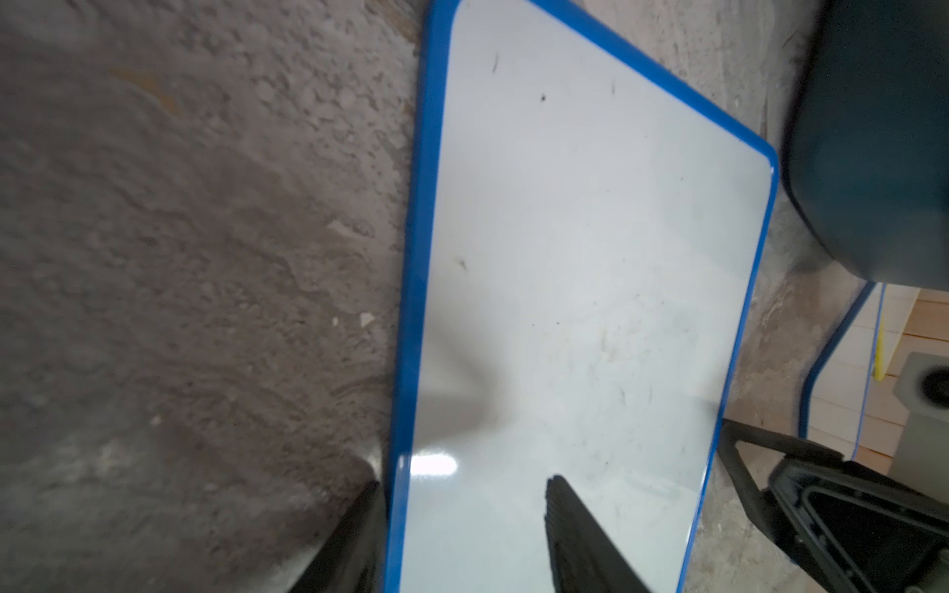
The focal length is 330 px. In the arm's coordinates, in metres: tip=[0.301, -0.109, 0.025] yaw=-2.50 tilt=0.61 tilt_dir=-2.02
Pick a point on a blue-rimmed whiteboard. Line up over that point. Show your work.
Blue-rimmed whiteboard: pixel (594, 188)
Spot straight below the gripper: (447, 469)
Error right in the image ≈ 0.056 m
Error up in the image ≈ 0.082 m
Image right, in the arm's axes = (cos(yaw), sin(yaw)) = (cos(-2.50), sin(-2.50)) = (-0.801, -0.598)
Image up, in the arm's axes = (-sin(yaw), cos(yaw)) = (0.598, -0.801)
Move = error right × image right + error up × image up = 0.056 × (-0.801, -0.598) + 0.082 × (0.598, -0.801) = (0.004, -0.099) m
Goal = tip + move = (0.301, -0.109) + (0.004, -0.099) = (0.305, -0.208) m
Distance to move = √(0.004² + (-0.099)²) = 0.099 m
Lined up to begin with (within 0.02 m)? 0.099 ≥ 0.02, so no
